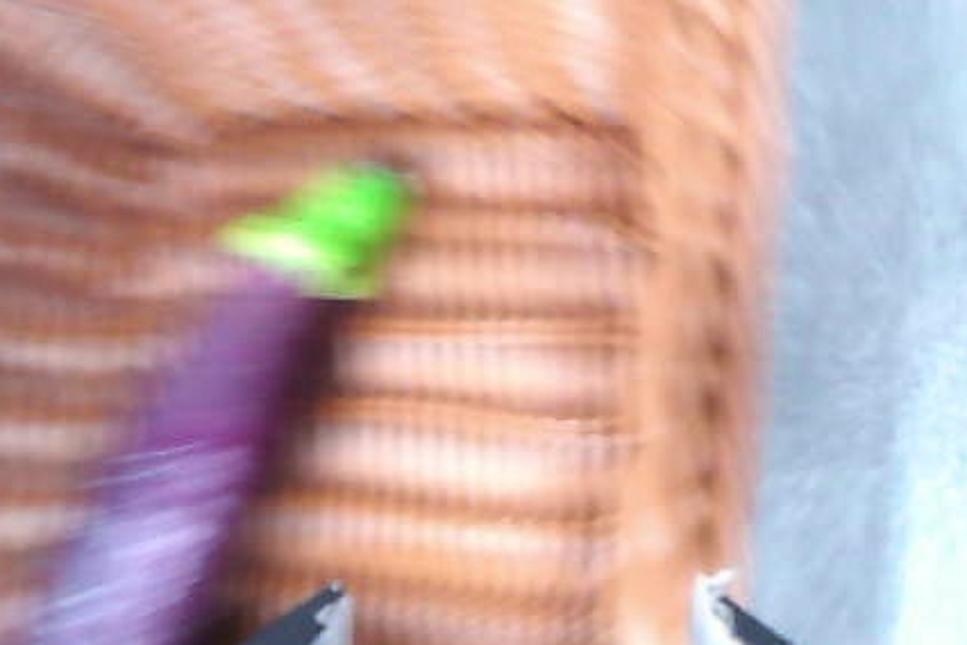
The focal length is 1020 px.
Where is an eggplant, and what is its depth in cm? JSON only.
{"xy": [169, 509], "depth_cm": 21.0}
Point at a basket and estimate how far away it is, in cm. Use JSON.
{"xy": [477, 325], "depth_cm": 23.8}
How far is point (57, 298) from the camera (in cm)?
24.3
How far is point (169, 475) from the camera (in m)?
0.211
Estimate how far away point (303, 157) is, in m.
0.253
